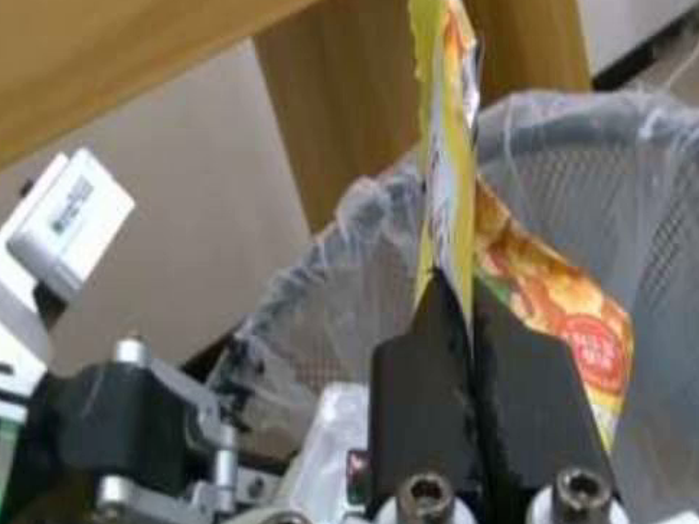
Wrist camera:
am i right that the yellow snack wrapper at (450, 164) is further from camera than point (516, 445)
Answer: Yes.
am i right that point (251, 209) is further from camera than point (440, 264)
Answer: Yes.
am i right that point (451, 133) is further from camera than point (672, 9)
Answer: No.
